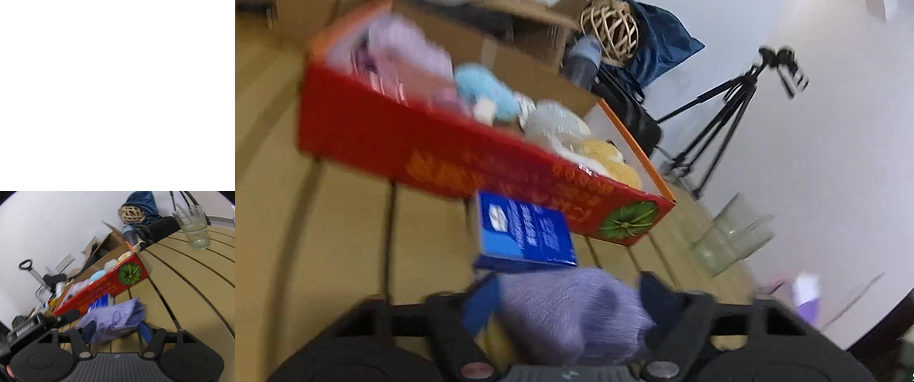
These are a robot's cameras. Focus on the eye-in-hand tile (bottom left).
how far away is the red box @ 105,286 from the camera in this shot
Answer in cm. 26.9cm
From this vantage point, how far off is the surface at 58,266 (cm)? 99.7cm
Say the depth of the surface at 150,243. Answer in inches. 16.7in
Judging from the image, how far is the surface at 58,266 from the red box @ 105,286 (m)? 0.985m
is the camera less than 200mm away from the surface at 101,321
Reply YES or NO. YES
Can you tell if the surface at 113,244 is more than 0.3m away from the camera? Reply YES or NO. YES
